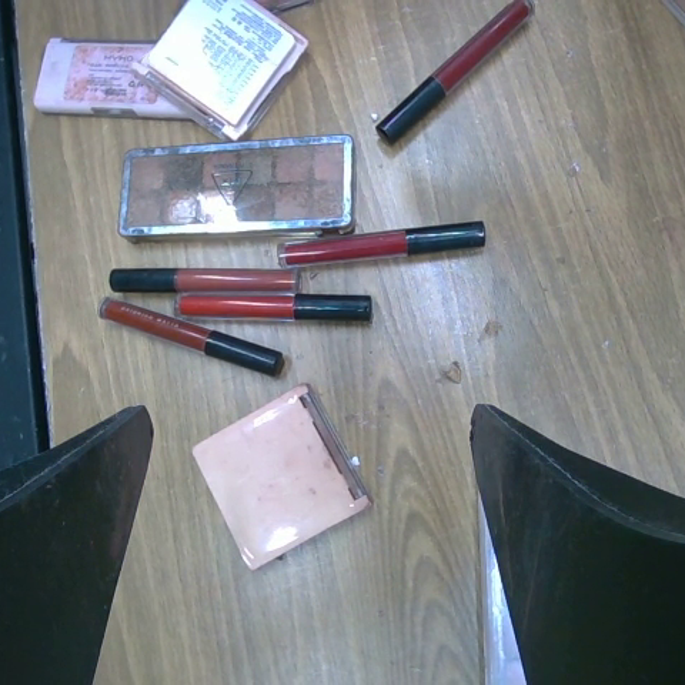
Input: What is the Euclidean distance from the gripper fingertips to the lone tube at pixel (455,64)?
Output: The lone tube at pixel (455,64) sits 228 millimetres from the gripper's fingertips.
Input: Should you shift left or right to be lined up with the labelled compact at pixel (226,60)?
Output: The side of the gripper that the labelled compact at pixel (226,60) is on is the left.
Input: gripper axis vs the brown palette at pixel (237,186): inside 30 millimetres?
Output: No
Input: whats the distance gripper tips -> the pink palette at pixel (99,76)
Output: Straight-line range from the fingertips to the pink palette at pixel (99,76): 280 millimetres.
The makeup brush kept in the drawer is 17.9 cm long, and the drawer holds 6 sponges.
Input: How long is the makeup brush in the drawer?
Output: 17.9 cm
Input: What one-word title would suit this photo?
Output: Makeup
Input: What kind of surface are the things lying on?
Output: a wood-grain tabletop
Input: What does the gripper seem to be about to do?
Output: pick up an item
